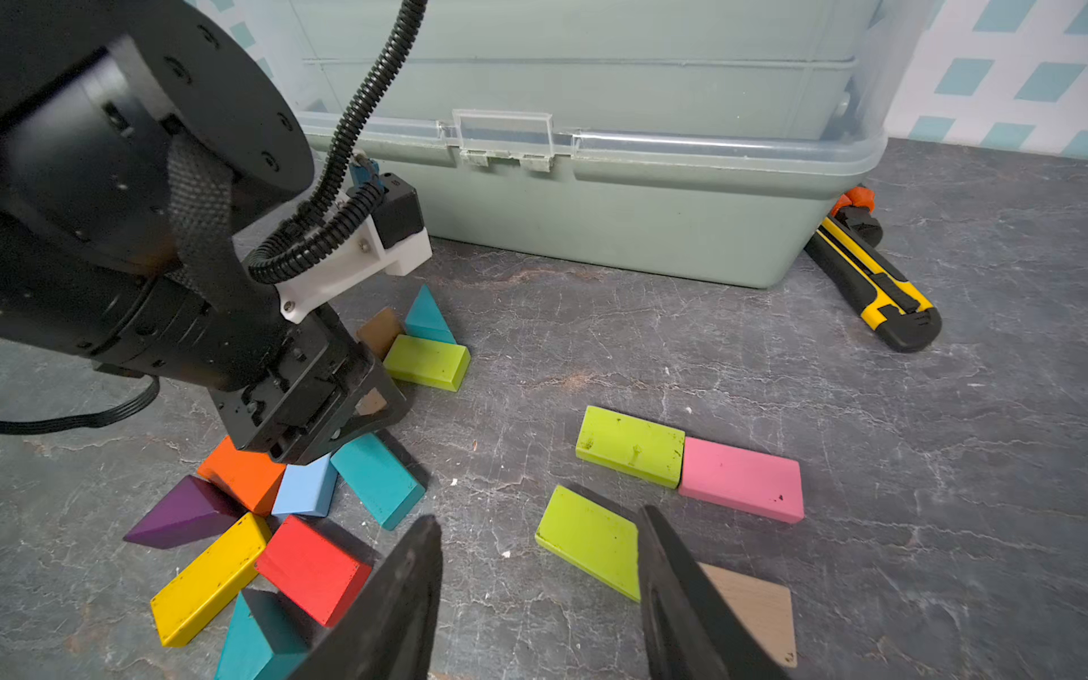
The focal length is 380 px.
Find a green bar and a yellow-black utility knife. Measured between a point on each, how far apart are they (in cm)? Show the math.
Green bar: pixel (630, 443), depth ≈ 22.9 cm
Yellow-black utility knife: pixel (872, 281), depth ≈ 27.2 cm
Difference across the image ≈ 20.8 cm
Depth difference = 27.2 - 22.9 = 4.3 cm
Distance = √(difference across the image² + depth difference²) = √(20.8² + 4.3²) = 21.2 cm
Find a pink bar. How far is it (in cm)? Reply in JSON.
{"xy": [741, 480], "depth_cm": 20.9}
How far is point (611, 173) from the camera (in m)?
0.252
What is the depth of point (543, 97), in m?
0.264
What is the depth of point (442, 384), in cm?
28.0
